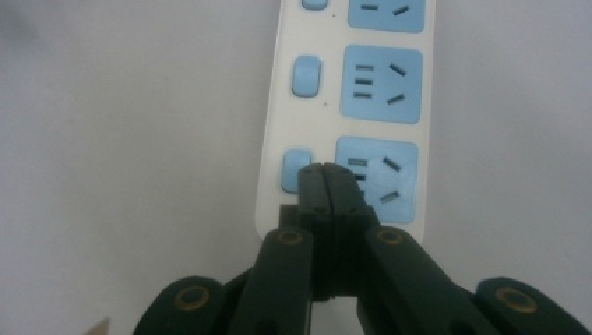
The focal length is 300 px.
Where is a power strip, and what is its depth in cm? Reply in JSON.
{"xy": [351, 108], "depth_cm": 13.1}
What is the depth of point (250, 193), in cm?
15.7
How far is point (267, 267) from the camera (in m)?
0.062
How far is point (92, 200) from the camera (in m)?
0.158
